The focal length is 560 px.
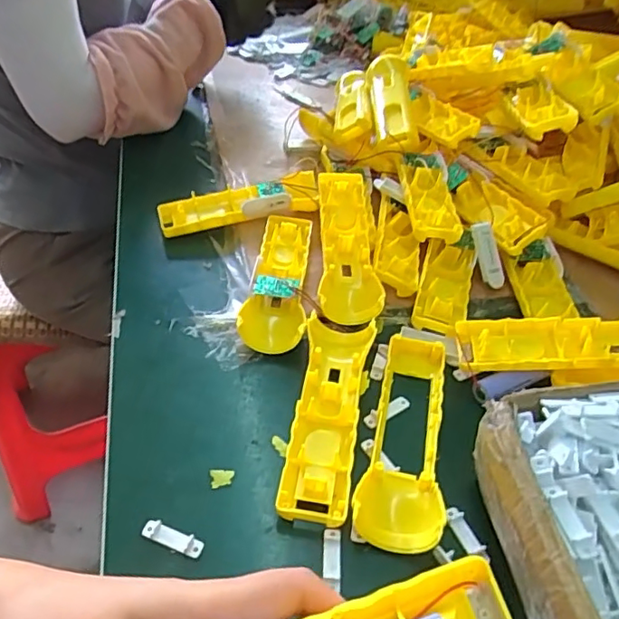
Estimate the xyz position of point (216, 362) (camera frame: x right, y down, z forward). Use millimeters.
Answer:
(-72, 41, 436)

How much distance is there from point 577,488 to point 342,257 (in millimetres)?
270

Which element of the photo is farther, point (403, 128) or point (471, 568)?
point (403, 128)

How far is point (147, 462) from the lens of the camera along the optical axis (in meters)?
0.370

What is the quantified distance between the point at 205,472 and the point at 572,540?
21.5 centimetres

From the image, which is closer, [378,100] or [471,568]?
[471,568]

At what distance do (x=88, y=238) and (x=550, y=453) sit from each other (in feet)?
2.145

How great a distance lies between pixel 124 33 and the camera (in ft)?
2.145

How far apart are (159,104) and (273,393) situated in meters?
0.448

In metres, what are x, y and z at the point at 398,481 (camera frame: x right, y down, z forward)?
(0.056, 0.109, 0.355)

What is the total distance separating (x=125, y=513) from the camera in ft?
1.129

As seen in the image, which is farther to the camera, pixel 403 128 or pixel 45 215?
pixel 45 215

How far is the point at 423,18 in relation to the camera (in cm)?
86.8

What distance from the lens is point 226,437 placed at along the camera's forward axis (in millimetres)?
386

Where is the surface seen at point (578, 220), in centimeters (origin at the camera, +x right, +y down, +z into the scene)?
(26.4, -8.7, 55.1)

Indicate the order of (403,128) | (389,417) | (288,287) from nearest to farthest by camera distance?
(389,417) < (288,287) < (403,128)

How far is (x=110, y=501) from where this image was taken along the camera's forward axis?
13.69 inches

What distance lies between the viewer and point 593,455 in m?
0.298

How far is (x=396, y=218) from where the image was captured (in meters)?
0.534

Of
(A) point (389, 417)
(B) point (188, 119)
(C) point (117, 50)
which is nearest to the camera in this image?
(A) point (389, 417)

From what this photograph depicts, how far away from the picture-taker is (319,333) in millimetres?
453

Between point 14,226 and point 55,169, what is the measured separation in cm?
10.9

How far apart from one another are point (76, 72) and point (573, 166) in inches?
20.69
